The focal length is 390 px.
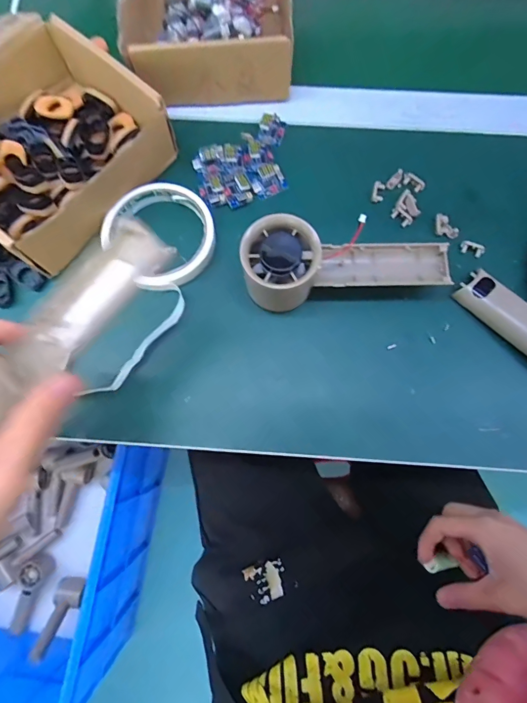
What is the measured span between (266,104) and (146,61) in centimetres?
10.7

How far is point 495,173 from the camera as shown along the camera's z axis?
34.4 cm

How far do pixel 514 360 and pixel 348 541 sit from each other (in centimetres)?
23.2

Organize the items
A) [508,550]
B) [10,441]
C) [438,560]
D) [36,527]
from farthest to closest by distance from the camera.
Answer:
[36,527] > [438,560] > [508,550] > [10,441]

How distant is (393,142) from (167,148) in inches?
8.08

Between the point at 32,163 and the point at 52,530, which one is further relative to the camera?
the point at 52,530

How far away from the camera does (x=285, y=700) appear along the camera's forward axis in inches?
13.36

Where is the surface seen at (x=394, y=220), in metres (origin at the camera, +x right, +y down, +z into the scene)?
(0.115, -0.115, 0.341)

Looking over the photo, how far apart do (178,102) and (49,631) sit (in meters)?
0.963

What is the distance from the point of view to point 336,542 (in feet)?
1.285

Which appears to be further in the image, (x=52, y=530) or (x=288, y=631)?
(x=52, y=530)

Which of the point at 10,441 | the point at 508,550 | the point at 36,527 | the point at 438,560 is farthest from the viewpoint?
the point at 36,527

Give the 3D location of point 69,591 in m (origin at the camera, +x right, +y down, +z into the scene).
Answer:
(-0.423, 0.524, 0.848)

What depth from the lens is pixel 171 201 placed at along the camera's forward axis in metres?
0.342

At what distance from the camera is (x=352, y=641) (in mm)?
359

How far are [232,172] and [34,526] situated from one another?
0.919m

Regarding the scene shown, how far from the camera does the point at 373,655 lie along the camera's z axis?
13.78 inches

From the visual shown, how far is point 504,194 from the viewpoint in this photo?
1.120 feet

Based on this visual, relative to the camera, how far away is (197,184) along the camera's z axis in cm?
35.0

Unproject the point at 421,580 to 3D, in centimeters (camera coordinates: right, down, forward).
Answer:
(15.0, 21.7, 36.8)

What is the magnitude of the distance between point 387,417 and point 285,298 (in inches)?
5.27

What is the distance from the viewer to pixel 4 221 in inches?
12.76
